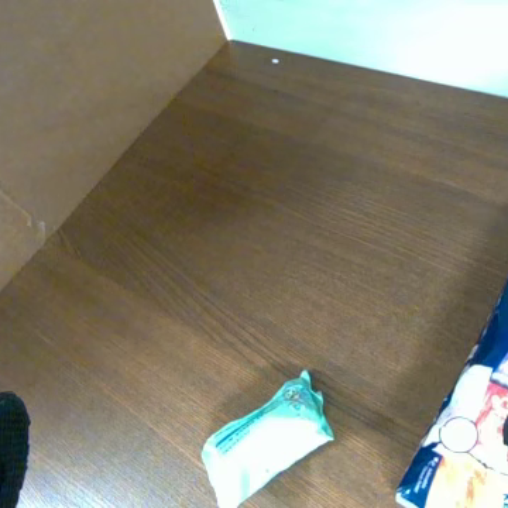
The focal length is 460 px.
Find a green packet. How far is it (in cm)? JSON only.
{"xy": [265, 439], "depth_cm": 37.2}
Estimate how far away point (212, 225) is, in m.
0.56
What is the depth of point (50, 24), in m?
0.50
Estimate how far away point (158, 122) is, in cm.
68.0
